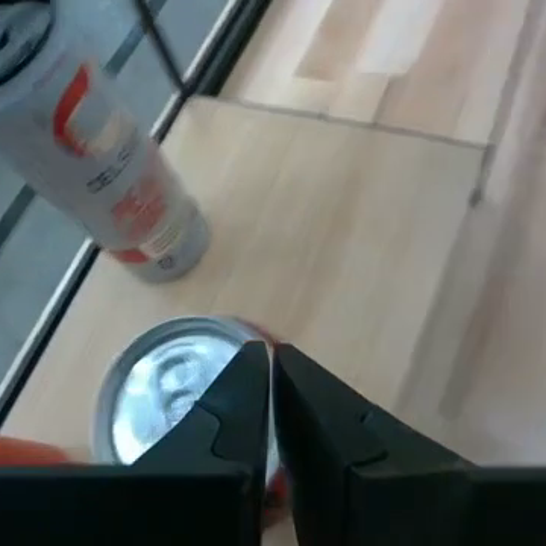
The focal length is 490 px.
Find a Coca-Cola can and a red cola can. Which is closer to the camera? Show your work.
Coca-Cola can: pixel (9, 69), depth ≈ 15.9 cm
Red cola can: pixel (170, 363), depth ≈ 13.5 cm
Comparison: 13.5 < 15.9
Closer: red cola can
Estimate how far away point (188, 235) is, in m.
0.27
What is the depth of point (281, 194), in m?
0.29
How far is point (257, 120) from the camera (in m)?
0.32
